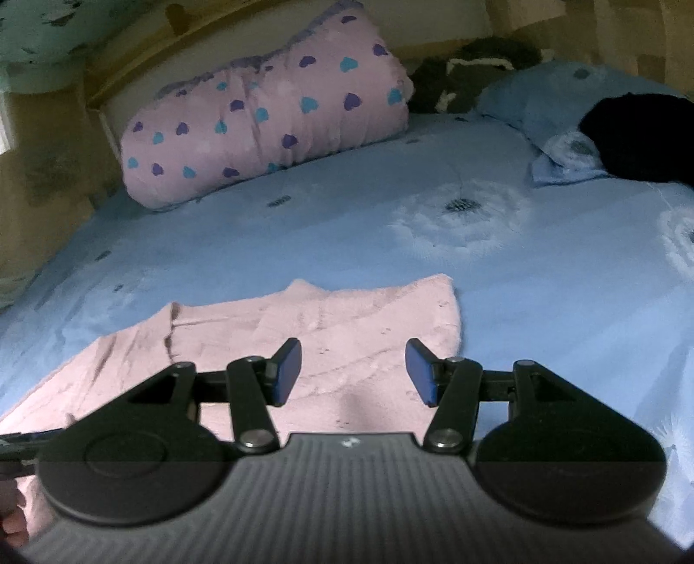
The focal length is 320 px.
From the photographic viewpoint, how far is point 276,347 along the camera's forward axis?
10.10 inches

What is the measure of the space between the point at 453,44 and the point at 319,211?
3.491 ft

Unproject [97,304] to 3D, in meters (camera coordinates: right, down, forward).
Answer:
(-0.480, 0.073, 0.467)

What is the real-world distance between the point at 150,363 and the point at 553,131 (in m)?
0.667

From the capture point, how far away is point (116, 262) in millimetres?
638

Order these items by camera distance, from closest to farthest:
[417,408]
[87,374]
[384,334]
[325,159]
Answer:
[417,408]
[384,334]
[87,374]
[325,159]

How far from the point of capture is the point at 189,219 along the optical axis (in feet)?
2.348

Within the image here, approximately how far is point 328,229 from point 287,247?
0.196 ft

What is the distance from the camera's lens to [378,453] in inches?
2.05

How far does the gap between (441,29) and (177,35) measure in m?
1.082

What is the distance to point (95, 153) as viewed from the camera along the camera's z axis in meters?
1.157

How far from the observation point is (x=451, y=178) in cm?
46.5

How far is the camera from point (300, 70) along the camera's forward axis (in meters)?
0.675

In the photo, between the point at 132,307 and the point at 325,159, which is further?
the point at 325,159

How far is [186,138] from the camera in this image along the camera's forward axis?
735mm

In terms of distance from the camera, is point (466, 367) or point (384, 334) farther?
point (384, 334)

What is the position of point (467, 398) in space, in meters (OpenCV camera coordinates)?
(0.029, 0.033, 0.071)
